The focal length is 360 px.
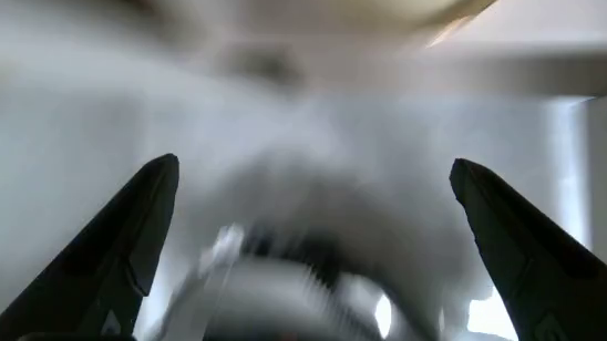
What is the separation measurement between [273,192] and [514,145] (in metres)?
0.45

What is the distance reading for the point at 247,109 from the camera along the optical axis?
755mm

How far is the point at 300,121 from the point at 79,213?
47.1cm

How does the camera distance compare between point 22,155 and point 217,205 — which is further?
point 217,205

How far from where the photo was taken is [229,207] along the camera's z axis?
2.622 feet

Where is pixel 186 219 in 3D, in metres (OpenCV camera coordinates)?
(-0.273, 0.116, 0.839)

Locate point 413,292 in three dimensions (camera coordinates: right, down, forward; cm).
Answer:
(21.5, 24.0, 71.3)

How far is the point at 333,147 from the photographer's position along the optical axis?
0.72 meters

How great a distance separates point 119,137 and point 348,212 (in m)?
0.51

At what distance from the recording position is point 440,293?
0.70 meters

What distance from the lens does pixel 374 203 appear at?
0.71 meters

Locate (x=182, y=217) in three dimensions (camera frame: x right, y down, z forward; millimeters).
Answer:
(-282, 110, 836)

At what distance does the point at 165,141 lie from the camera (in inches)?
32.13

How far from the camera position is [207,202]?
813mm

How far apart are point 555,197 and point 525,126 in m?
0.13

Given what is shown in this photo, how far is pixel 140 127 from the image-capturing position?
797mm

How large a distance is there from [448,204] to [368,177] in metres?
0.15

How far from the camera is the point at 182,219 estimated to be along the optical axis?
837 mm

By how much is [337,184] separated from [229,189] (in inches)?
9.38
